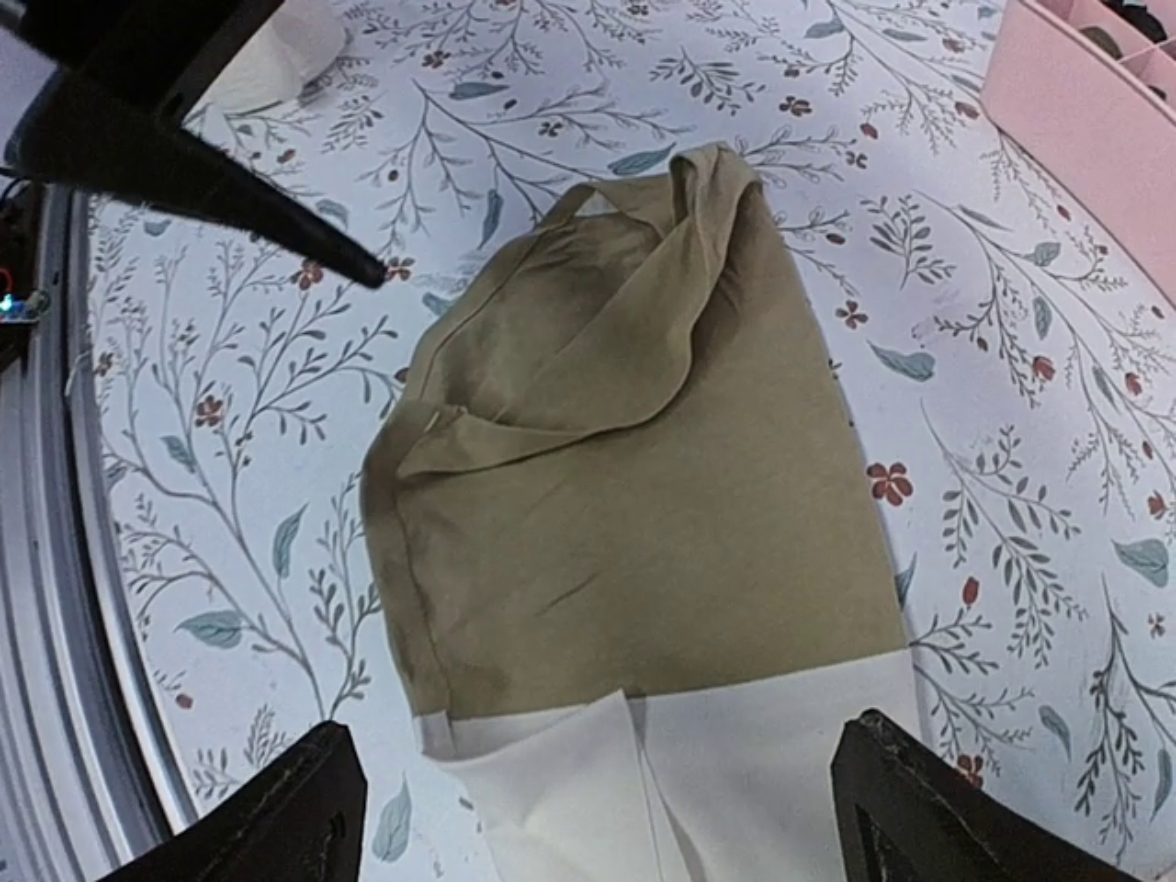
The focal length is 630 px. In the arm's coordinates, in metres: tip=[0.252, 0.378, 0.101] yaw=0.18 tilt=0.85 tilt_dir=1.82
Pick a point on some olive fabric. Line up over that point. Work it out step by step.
Olive fabric: pixel (618, 495)
Spot straight below the gripper: (622, 728)
Offset right in the image ≈ 0.000 m
Offset up in the image ≈ 0.073 m
Image right, in the arm's axes = (cos(yaw), sin(yaw)) = (cos(0.18), sin(0.18)) = (0.984, 0.179)
Image up, in the arm's axes = (-sin(yaw), cos(yaw)) = (-0.179, 0.984)
Move = offset right × image right + offset up × image up = 0.000 × (0.984, 0.179) + 0.073 × (-0.179, 0.984) = (-0.013, 0.072) m
Goal = tip + move = (0.252, 0.378) + (-0.013, 0.072) = (0.239, 0.450) m
Length of the move = √((-0.013)² + 0.072²) = 0.073 m
Lined up before moving (within 0.02 m)? 0.073 ≥ 0.02, so no
